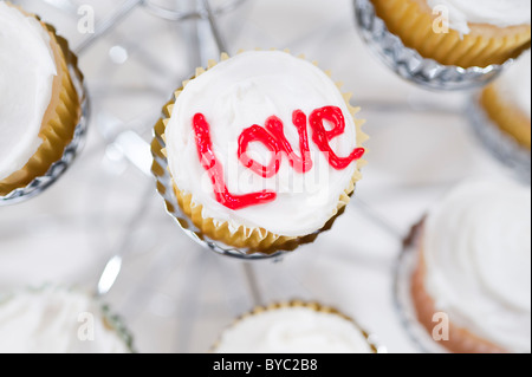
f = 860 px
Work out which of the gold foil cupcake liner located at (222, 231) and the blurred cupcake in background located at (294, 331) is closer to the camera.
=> gold foil cupcake liner
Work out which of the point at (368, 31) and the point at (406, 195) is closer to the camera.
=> point at (368, 31)
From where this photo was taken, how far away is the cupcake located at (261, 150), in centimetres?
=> 28.9
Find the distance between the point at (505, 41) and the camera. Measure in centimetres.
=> 33.0
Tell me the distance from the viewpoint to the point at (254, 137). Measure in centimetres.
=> 28.9
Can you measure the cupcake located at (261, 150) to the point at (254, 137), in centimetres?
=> 0.5
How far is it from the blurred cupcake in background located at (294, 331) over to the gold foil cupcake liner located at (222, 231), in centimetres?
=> 6.9
